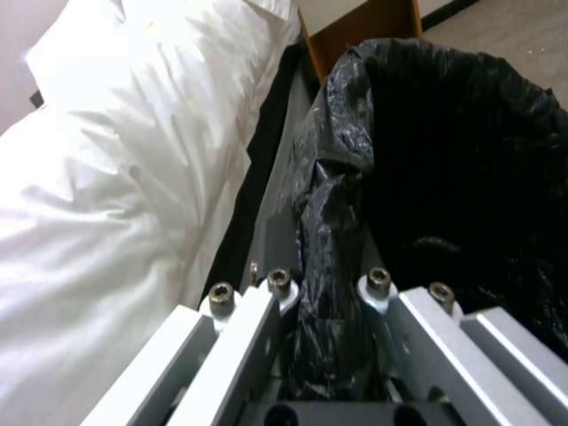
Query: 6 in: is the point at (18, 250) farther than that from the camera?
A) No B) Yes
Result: B
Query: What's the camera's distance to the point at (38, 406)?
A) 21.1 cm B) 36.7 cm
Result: A
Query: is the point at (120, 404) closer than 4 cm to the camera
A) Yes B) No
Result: B
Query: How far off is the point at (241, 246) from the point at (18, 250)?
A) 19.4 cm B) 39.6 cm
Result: B
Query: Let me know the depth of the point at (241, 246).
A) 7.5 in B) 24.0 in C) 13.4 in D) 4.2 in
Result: B
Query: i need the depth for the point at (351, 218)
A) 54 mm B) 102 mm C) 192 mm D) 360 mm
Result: B
